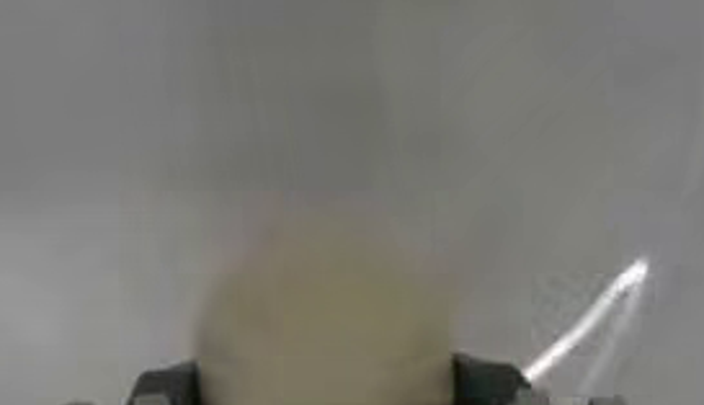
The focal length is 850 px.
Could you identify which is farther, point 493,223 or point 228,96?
point 493,223

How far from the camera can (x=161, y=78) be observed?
0.238m

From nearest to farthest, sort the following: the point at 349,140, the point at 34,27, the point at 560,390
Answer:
the point at 34,27, the point at 349,140, the point at 560,390

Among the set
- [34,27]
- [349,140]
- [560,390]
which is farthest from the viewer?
[560,390]

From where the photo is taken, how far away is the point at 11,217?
0.761 ft

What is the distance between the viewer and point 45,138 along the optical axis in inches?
9.12

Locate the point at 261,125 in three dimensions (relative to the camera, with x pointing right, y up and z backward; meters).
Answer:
(-0.027, 0.023, -0.246)

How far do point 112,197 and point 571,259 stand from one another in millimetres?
143

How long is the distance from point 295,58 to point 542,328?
0.380 feet

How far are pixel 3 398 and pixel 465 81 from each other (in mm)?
164

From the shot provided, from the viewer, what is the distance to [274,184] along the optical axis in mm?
250

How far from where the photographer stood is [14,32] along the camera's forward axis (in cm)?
22.6

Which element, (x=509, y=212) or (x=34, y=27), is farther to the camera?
(x=509, y=212)

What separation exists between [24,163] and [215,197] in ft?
0.178

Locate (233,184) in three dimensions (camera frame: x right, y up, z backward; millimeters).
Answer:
(-35, 5, -247)

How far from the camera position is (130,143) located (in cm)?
23.8

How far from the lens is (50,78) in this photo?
23.0 cm

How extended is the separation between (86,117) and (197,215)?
4.2cm

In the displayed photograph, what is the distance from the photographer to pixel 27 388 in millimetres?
238

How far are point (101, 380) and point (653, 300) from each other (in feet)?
0.579

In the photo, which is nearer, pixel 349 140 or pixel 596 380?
pixel 349 140

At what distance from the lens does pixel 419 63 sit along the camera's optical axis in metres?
0.254

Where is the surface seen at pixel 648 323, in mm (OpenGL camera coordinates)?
(96, -39, -285)
